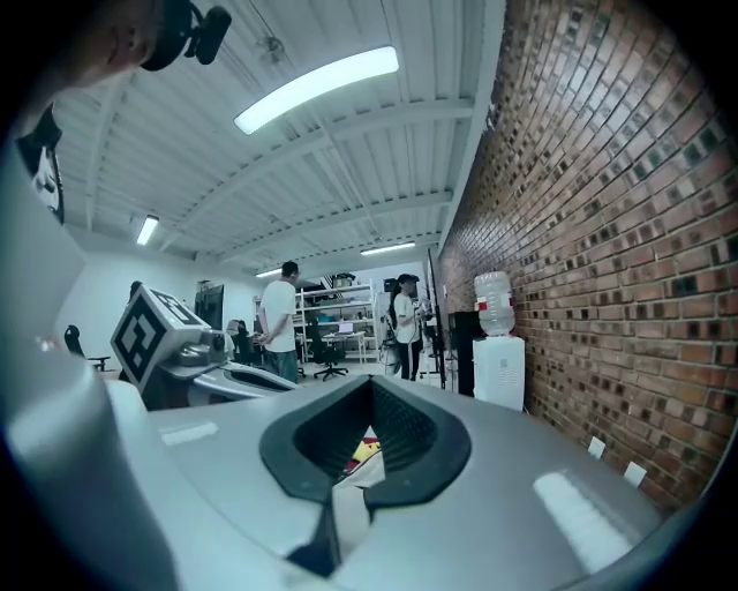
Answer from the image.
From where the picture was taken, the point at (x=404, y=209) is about 2.53 meters away.
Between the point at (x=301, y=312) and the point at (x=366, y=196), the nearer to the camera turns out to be the point at (x=366, y=196).
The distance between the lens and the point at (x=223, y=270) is 3.68 meters.
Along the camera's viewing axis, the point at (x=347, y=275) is 4.40 meters out.
